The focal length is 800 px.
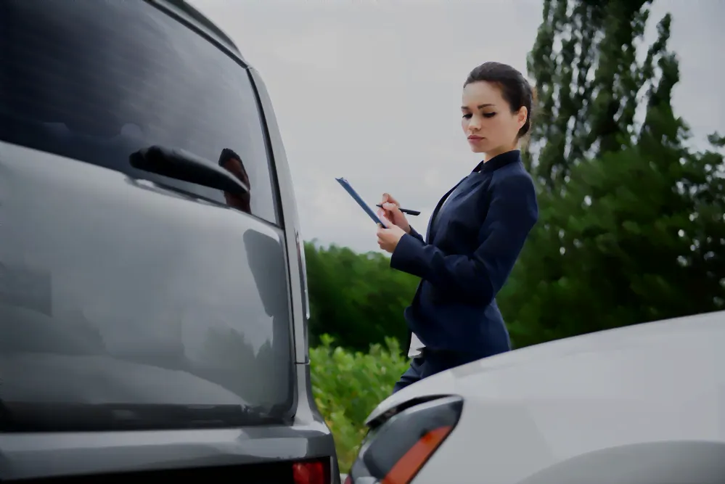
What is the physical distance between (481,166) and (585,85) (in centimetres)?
1226

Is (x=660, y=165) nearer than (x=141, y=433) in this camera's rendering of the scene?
No

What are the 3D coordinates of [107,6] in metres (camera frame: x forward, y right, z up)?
(1.51, -0.48, 0.44)

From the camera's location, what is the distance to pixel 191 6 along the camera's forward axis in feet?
5.95

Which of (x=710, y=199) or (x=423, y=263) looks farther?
(x=710, y=199)

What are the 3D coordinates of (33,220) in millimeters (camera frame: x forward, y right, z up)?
(1226, -501, 32)

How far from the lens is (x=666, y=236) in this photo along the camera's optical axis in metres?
6.11

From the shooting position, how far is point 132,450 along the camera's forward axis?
1.31 m

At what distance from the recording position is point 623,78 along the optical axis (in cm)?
1211

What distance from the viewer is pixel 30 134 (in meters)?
1.28

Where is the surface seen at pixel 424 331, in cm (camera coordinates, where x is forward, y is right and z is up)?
(257, 20, -29)

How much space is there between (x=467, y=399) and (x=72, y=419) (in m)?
0.73

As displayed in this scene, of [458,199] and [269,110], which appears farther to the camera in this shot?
[458,199]

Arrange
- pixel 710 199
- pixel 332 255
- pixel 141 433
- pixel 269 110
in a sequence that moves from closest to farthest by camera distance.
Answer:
pixel 141 433 < pixel 269 110 < pixel 710 199 < pixel 332 255

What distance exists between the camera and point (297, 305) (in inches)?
69.8

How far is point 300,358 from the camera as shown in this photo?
1738 mm

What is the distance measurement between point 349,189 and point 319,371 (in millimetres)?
3862

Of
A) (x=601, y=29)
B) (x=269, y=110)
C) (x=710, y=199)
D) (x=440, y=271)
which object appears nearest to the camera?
(x=269, y=110)

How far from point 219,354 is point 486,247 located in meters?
1.16

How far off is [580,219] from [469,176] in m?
4.07

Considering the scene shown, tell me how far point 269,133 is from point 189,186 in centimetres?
42

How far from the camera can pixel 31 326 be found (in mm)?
1199

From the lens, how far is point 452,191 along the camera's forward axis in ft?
8.99
